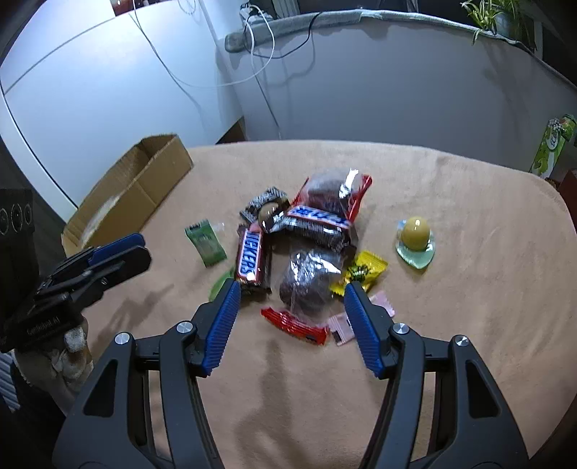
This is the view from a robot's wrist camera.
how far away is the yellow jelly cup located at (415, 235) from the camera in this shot about 0.164 metres
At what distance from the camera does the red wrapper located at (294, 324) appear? about 0.149 metres
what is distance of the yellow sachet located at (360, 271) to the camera about 0.165 metres
